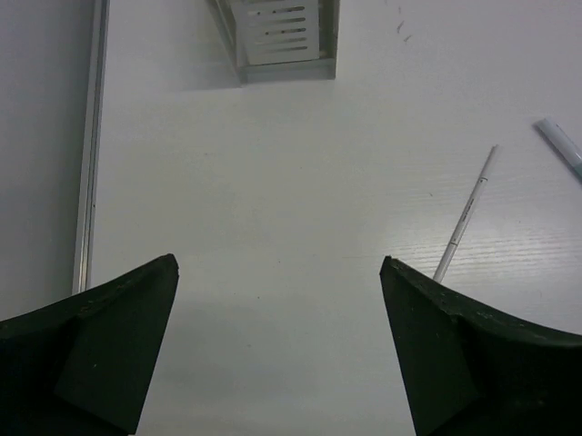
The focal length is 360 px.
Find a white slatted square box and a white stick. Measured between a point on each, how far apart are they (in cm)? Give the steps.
White slatted square box: at (277, 29), depth ≈ 31.8 cm
White stick: at (469, 208), depth ≈ 35.0 cm
Gap in the image plane ≈ 24.7 cm
Depth gap = 35.0 − 31.8 = 3.2 cm
Straight-line distance = √(gap in the image plane² + depth gap²) = √(24.7² + 3.2²) = 24.9 cm
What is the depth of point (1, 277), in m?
0.391
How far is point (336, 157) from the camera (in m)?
0.374
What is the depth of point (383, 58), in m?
0.390
